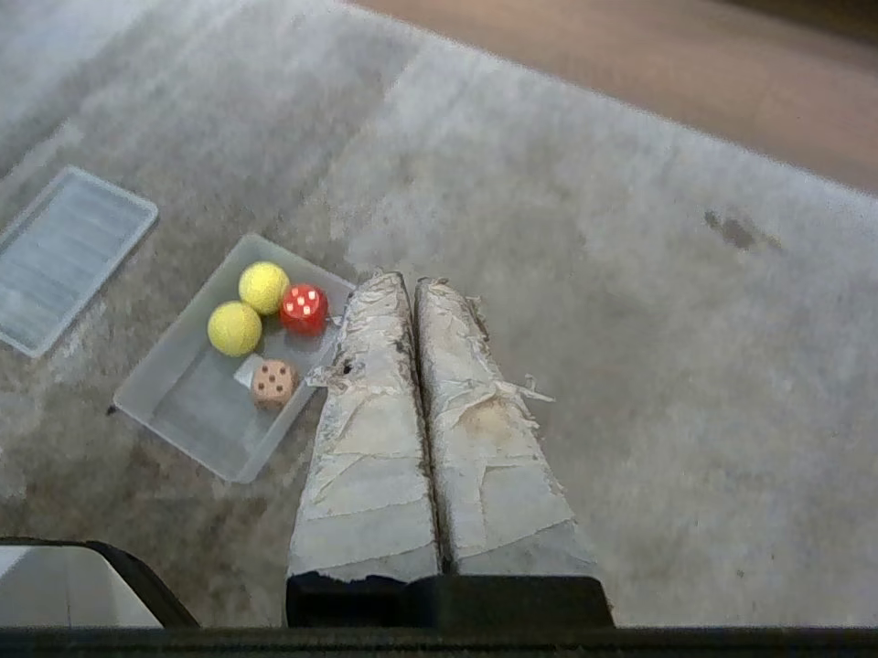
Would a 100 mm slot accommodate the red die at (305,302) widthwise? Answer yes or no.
Yes
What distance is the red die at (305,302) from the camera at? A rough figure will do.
73 cm
